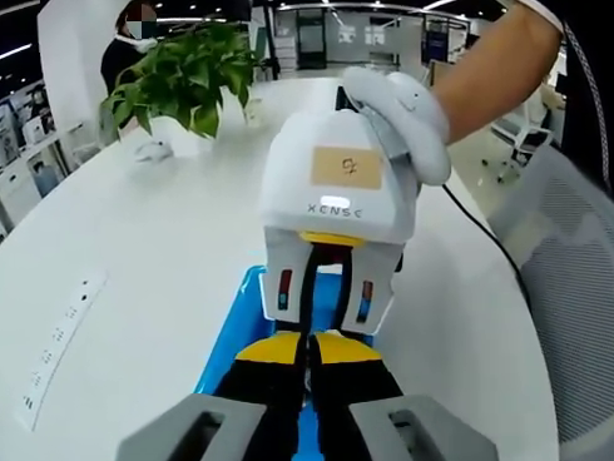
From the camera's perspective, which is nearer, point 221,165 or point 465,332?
point 465,332

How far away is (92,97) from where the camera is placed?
5.312 ft

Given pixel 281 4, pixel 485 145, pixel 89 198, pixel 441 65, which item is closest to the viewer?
pixel 89 198

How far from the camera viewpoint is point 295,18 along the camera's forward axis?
4.701 m

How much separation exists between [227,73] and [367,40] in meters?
6.036

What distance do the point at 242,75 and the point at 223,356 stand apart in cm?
53.4

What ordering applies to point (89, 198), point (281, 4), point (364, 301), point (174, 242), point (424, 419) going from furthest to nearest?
point (281, 4), point (89, 198), point (174, 242), point (364, 301), point (424, 419)

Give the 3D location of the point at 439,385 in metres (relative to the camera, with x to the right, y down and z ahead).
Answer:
(0.121, 0.145, 0.192)

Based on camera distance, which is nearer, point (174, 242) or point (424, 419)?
point (424, 419)

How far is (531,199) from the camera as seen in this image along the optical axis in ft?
0.943

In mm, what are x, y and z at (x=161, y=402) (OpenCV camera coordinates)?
(-139, 169, 186)

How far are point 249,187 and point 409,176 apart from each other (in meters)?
0.395

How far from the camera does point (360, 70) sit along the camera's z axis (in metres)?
0.095

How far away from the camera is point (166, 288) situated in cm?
29.7

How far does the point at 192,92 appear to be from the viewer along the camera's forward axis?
1.490ft

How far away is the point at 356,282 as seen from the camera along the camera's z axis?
15.6 centimetres

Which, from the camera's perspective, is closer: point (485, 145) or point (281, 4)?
point (485, 145)

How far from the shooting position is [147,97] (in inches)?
17.02

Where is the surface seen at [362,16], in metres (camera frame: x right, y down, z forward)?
(1.278, -4.787, 4.440)

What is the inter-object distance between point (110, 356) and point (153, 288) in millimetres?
110

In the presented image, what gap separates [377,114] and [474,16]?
22.300ft

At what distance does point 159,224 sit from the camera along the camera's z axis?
0.399 metres

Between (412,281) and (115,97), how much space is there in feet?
2.203
